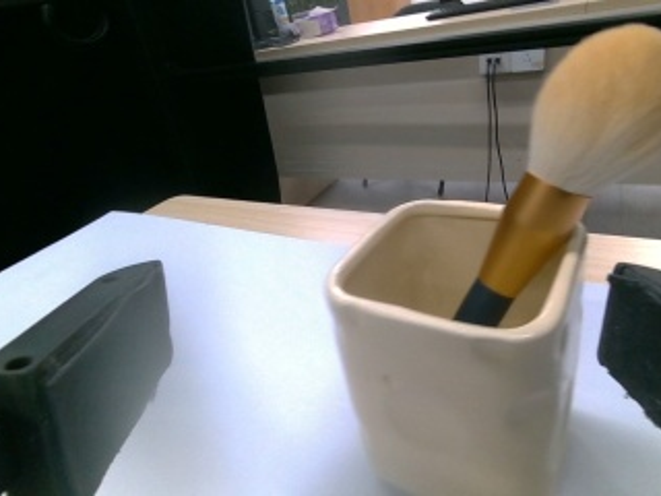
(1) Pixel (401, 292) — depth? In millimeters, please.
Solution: 214
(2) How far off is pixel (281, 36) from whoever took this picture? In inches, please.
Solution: 74.8
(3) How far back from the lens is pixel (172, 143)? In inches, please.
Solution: 60.8
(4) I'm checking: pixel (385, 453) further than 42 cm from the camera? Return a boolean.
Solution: False
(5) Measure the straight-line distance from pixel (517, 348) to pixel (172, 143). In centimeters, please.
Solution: 158.7
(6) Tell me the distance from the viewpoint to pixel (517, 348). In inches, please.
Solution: 4.9
